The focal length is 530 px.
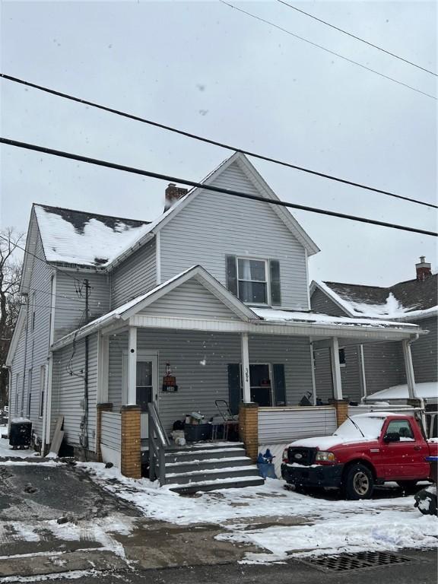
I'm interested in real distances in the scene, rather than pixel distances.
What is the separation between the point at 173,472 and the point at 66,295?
792 cm

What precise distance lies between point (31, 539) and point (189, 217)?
10.4 m

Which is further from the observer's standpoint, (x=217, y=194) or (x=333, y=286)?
(x=333, y=286)

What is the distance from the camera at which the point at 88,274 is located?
17.3 meters

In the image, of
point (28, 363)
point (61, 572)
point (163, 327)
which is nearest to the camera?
point (61, 572)

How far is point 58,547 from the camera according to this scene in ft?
21.2

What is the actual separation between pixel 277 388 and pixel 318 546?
30.9ft

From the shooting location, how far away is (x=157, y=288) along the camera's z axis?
462 inches

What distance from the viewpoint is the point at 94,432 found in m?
13.3

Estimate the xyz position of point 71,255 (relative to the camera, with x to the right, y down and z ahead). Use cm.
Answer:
(-476, -119, 1711)

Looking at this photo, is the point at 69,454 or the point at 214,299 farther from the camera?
the point at 69,454

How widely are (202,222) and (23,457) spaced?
8.88 m

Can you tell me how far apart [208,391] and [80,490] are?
566cm

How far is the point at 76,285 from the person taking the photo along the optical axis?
16938 mm

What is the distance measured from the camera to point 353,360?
888 inches

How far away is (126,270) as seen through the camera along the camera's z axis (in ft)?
54.2

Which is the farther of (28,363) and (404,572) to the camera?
(28,363)

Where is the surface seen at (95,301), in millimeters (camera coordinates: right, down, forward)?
(-4031, 310, 17250)

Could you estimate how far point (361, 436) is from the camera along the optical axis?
10859 millimetres

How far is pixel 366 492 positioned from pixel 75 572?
20.9 feet

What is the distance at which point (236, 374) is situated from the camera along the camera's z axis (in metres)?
15.6

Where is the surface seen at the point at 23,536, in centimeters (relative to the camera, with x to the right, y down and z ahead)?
(-256, 320, 692)

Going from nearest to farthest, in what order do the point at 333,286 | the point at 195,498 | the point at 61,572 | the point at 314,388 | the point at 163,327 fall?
the point at 61,572 < the point at 195,498 < the point at 163,327 < the point at 314,388 < the point at 333,286
